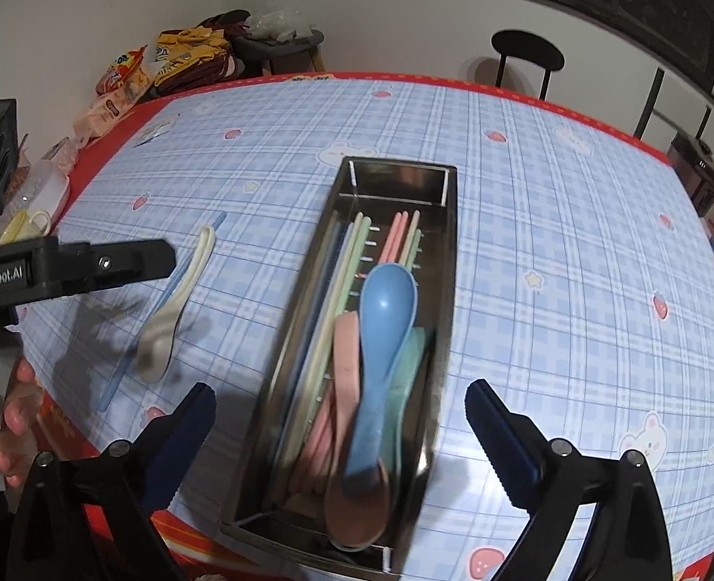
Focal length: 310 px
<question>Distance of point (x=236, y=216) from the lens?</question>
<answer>About 0.283 m</answer>
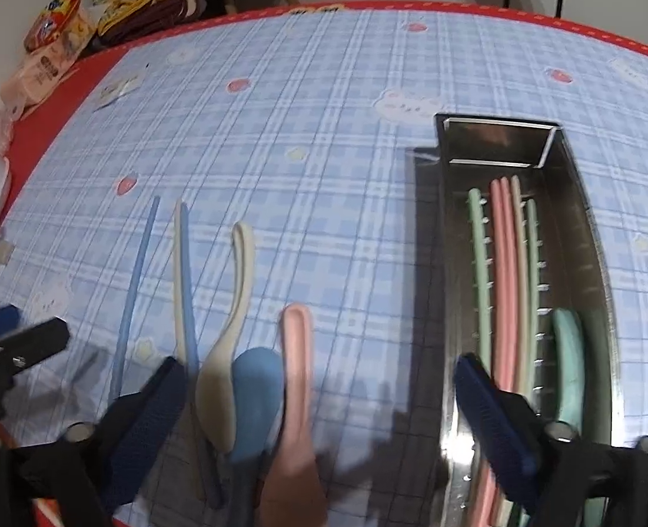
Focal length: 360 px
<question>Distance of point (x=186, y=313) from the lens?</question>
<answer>About 0.228 m</answer>
